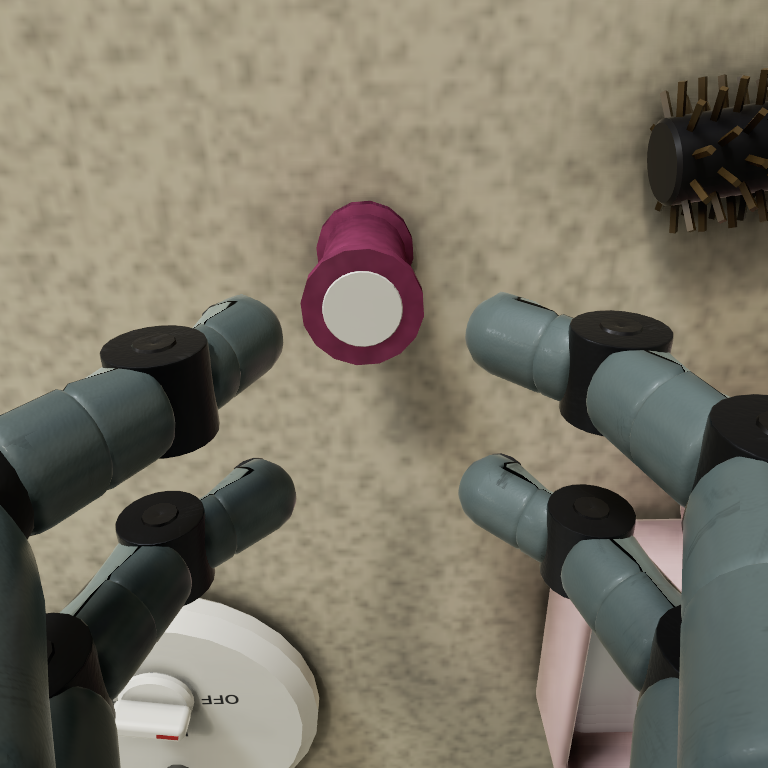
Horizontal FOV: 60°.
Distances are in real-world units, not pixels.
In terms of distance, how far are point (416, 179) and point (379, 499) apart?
0.13 m

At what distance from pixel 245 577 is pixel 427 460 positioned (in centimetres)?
10.4

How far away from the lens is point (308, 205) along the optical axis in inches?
8.93

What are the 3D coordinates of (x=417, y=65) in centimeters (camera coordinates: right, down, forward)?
(1.1, -10.0, 20.7)

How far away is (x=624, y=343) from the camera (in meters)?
0.10

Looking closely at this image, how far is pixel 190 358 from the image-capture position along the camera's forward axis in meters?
0.10

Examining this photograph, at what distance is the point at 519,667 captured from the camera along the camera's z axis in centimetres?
33.4

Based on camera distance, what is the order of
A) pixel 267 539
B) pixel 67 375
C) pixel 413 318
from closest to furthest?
pixel 413 318
pixel 67 375
pixel 267 539

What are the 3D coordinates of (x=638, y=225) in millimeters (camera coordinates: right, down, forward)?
(89, -56, 231)

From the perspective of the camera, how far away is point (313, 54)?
20.6cm

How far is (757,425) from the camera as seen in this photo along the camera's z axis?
0.257ft

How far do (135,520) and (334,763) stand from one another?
308 mm

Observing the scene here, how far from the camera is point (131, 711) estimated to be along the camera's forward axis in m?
0.29

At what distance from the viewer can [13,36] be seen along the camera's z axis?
7.96 inches

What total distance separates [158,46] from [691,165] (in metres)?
0.16

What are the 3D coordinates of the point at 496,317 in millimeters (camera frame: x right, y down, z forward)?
(20, -12, 118)

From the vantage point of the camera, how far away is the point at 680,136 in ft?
0.62

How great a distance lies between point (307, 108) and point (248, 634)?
0.22 m

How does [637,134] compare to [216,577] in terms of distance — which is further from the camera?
[216,577]

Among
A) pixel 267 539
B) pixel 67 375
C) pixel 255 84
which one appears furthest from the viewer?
pixel 267 539

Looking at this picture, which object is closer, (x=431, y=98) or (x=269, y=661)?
(x=431, y=98)

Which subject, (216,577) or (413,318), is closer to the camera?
(413,318)

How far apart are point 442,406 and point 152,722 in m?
0.19
